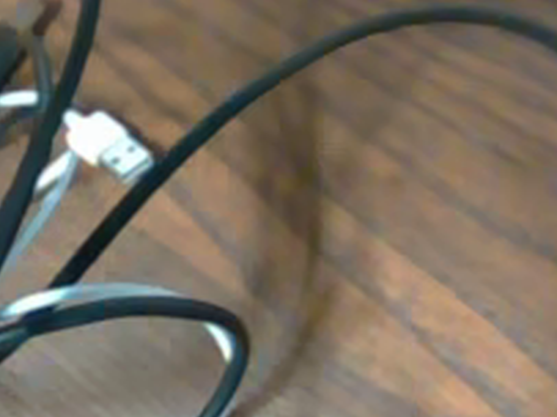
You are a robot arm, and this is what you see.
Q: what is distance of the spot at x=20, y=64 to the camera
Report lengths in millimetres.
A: 290 millimetres
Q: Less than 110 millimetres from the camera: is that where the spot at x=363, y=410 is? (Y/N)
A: N
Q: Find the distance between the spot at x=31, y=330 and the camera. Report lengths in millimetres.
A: 172 millimetres
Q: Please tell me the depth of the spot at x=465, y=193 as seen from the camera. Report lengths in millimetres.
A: 249 millimetres
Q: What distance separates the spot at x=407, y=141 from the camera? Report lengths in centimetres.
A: 25.7 centimetres
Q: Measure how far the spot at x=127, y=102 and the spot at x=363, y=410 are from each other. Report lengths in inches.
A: 4.6 inches
